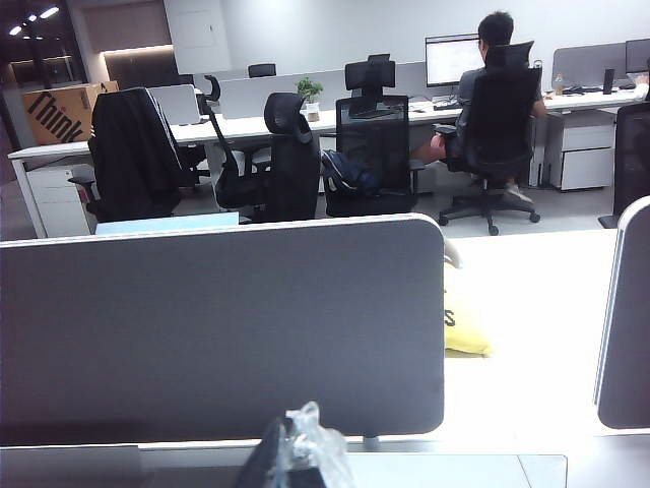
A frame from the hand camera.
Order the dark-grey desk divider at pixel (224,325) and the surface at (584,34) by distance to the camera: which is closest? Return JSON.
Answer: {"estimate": "dark-grey desk divider at pixel (224,325)"}
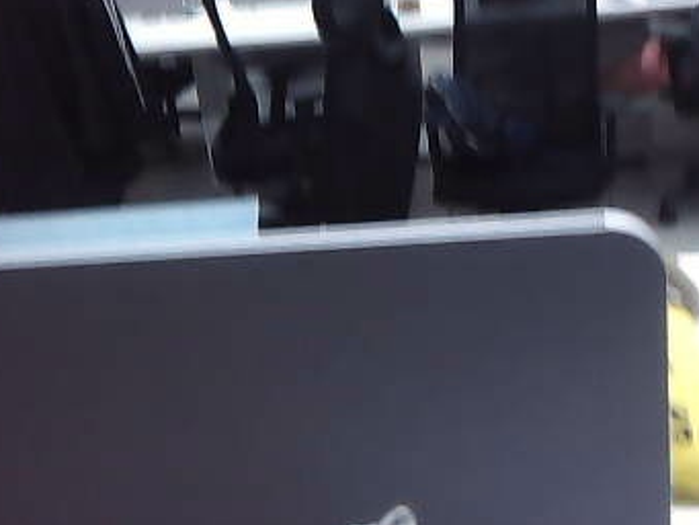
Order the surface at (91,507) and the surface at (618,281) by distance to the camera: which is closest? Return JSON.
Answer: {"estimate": "surface at (618,281)"}
